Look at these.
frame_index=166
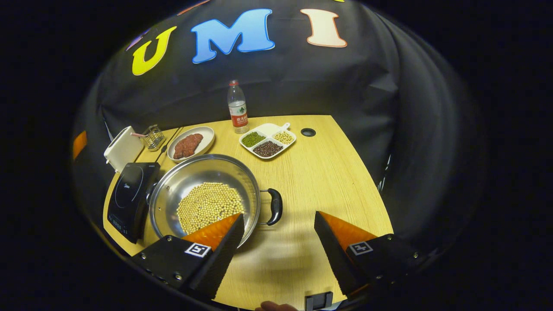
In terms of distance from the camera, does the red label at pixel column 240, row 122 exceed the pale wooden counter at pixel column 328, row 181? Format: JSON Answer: {"answer": true}
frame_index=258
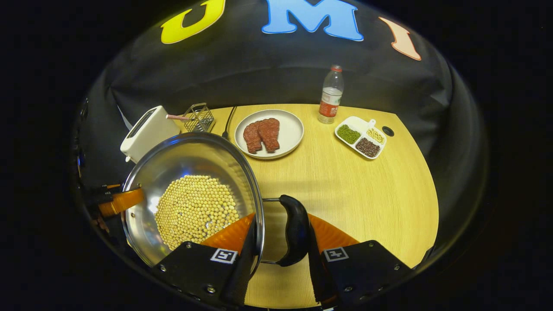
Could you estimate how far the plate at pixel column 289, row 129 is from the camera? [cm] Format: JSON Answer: {"answer_cm": 42.4}
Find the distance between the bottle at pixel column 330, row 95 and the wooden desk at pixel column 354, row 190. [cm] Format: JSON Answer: {"answer_cm": 30.3}
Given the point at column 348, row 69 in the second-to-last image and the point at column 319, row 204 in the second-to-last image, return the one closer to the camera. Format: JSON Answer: {"answer": "point at column 319, row 204 in the second-to-last image"}
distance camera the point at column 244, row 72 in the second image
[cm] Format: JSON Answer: {"answer_cm": 40.0}
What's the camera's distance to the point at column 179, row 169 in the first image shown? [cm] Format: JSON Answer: {"answer_cm": 29.8}
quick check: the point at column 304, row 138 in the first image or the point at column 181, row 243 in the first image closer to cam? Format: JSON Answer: {"answer": "point at column 181, row 243 in the first image"}
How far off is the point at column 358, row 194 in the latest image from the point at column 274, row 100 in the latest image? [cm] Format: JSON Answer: {"answer_cm": 47.8}
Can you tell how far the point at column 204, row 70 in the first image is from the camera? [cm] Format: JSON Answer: {"answer_cm": 40.2}
